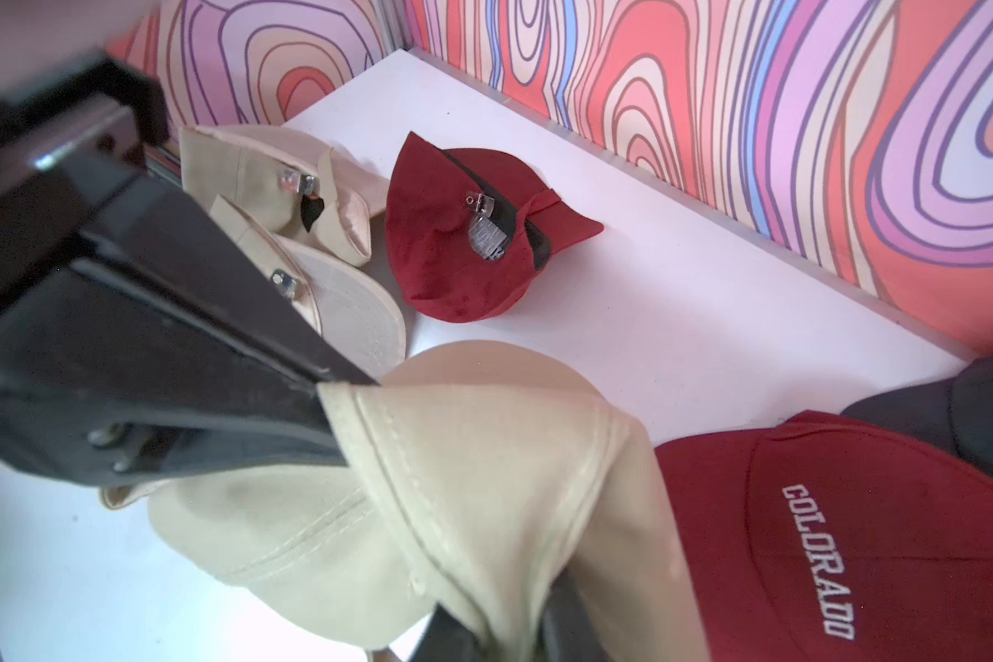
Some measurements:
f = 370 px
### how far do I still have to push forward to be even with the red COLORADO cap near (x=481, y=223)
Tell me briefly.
0.357 m ahead.

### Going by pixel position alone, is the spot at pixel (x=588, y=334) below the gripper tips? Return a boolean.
False.

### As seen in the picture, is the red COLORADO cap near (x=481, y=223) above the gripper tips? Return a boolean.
True.

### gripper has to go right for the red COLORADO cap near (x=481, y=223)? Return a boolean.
False

